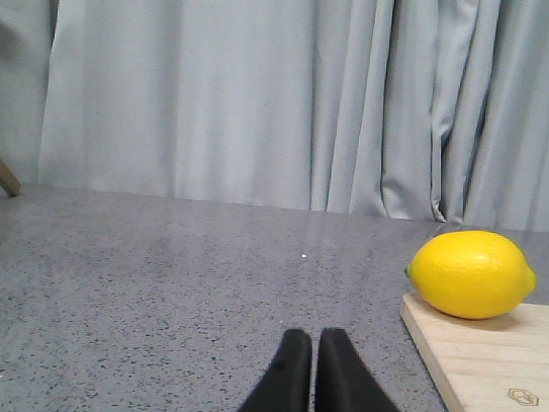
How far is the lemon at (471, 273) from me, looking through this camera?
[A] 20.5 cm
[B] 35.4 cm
[B]
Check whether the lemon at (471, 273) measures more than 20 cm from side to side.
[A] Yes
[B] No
[B]
